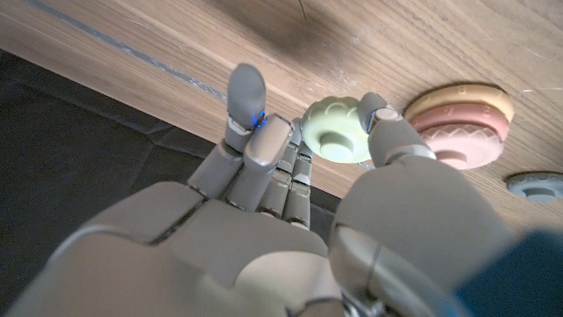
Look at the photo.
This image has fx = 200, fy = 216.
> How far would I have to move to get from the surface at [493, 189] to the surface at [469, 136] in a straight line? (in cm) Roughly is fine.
26 centimeters
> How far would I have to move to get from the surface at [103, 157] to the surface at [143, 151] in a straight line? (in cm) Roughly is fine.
8 centimeters
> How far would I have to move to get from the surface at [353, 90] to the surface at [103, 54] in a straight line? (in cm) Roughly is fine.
42 centimeters
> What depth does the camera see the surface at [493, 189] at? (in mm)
337 millimeters
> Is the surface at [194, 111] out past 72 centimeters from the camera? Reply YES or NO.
NO
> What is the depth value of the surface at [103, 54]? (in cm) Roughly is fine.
34 centimeters
